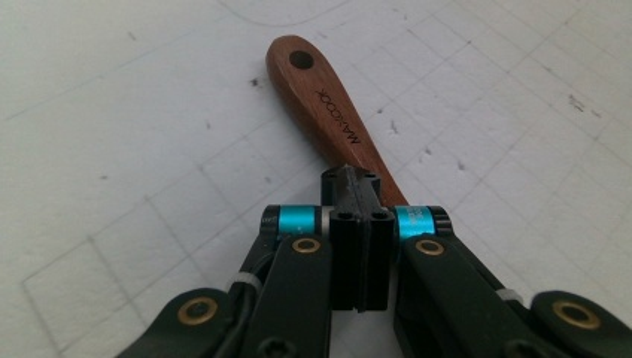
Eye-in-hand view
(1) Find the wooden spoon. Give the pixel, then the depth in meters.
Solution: (328, 112), 0.100 m
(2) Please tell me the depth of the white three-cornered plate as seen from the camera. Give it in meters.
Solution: Can't see any white three-cornered plate
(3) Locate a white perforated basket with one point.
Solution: No white perforated basket in this image
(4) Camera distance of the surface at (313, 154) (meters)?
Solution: 0.122 m
